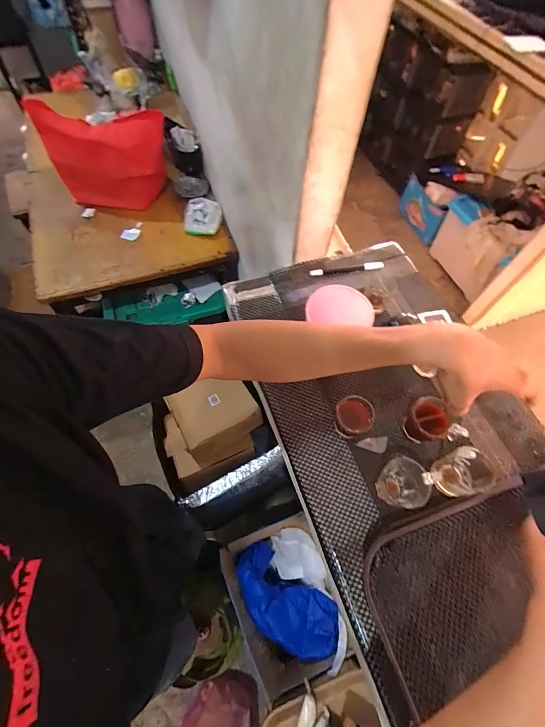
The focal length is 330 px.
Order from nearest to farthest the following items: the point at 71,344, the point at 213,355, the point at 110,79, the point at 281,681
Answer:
the point at 71,344
the point at 213,355
the point at 281,681
the point at 110,79

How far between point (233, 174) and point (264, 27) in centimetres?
47.0

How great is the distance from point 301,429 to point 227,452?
62.5cm

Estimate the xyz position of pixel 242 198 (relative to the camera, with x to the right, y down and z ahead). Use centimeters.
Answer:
(-8.4, -46.9, 92.3)

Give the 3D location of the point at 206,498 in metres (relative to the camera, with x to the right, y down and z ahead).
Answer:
(-0.198, 0.407, 0.981)

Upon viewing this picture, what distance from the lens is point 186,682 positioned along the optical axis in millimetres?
1045

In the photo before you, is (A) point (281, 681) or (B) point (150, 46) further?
(B) point (150, 46)

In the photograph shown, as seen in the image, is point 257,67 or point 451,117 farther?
point 451,117

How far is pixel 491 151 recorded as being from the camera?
5.855 feet

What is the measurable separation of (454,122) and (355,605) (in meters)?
2.363

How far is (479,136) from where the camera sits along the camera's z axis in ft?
5.854

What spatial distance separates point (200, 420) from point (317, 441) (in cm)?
62.2

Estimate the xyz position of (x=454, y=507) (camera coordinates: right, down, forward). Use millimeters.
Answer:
(222, 176, 397)

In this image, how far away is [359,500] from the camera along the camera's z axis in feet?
1.466

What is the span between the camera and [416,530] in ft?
1.279

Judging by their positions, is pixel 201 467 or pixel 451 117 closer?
pixel 201 467

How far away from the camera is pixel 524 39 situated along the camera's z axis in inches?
45.62

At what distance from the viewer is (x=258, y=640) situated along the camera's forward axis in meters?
0.986

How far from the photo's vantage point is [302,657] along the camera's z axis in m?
0.953

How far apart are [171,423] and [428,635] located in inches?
36.46

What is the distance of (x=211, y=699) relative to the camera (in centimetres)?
100.6

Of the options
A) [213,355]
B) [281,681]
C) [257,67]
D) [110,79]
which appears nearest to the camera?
[213,355]

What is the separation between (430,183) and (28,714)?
7.586 ft
